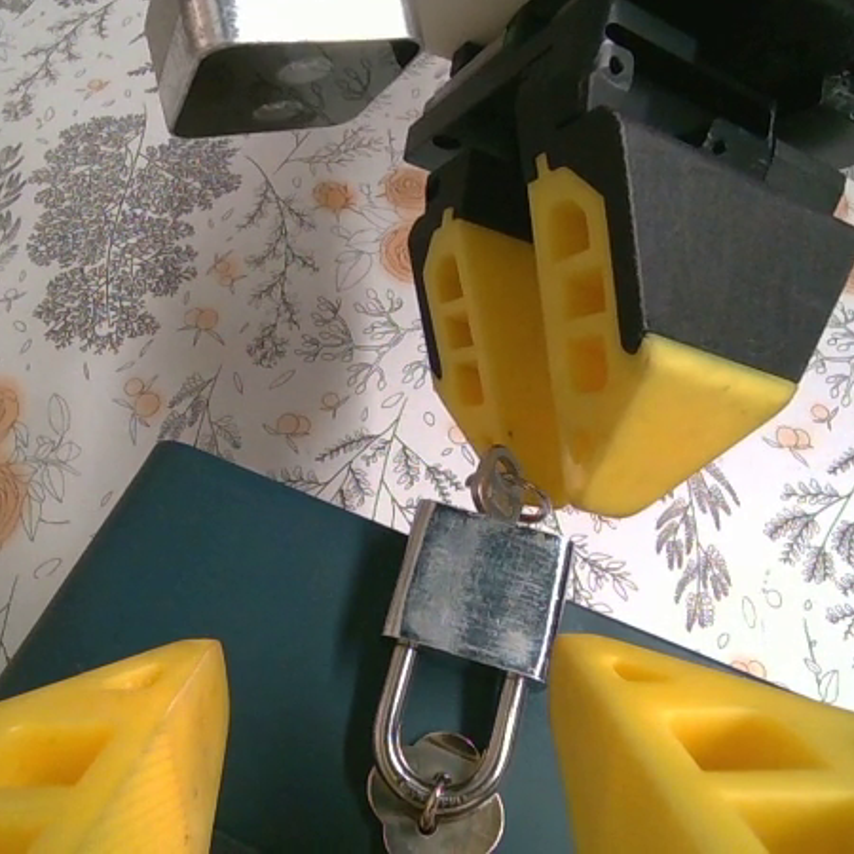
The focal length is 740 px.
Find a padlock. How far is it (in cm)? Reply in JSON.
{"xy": [479, 593], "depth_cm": 12.4}
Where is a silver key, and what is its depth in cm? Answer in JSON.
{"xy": [441, 754], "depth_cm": 12.4}
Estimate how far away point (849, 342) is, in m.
0.321
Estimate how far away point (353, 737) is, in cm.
12.9
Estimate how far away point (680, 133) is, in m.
0.133
